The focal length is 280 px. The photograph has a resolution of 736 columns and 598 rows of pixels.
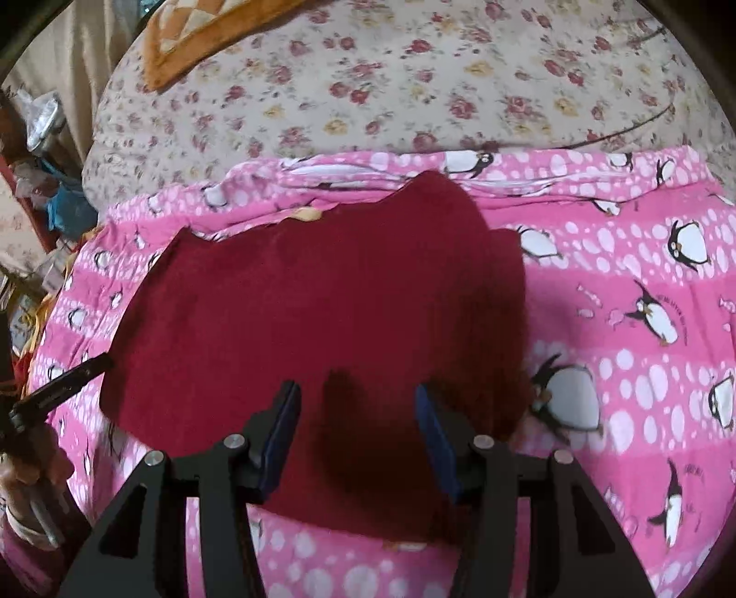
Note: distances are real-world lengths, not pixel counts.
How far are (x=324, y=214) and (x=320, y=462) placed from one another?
0.23m

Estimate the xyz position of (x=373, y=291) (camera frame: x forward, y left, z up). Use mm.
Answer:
(178, -11, 14)

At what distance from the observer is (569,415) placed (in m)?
0.11

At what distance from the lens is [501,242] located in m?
0.18

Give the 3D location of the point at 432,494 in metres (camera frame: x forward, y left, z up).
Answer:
(0.108, -0.036, -0.083)

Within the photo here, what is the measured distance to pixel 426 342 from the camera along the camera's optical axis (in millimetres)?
146

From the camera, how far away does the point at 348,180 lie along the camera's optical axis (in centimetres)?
27.1

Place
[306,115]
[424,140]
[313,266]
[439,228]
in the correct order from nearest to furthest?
[439,228] → [313,266] → [424,140] → [306,115]

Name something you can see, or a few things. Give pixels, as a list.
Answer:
- pink blanket (644, 322)

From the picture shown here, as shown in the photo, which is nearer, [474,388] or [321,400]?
[474,388]

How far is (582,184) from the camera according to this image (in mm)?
187

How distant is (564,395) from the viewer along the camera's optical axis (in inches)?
4.72

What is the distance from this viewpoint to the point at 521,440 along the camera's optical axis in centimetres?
11.7

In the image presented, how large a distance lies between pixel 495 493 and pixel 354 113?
340mm

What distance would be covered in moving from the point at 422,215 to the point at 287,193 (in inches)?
7.53

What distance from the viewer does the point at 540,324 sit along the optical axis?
0.502ft

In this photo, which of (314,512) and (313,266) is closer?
(314,512)

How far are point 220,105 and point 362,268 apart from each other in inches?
14.34
